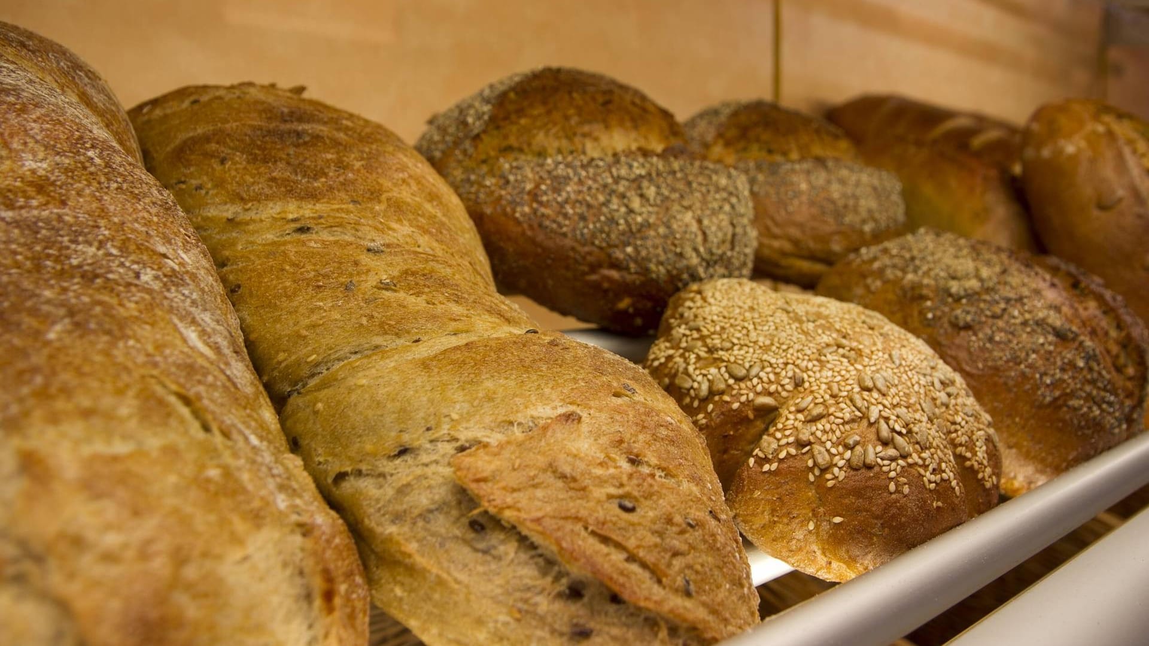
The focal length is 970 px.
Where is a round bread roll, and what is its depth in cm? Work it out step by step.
Position in the image: (825, 424)
Edge pixels: (666, 314), (963, 521)
Size in pixels = √((963 − 666)² + (521 − 314)²) = 362 px
Actual size ≈ 15.0 cm
Distance = focal length × actual size / size in pixels = 970 × 15.0 / 362 = 40.2 cm
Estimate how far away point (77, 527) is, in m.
0.225
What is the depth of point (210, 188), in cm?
39.3
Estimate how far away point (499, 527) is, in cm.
28.5
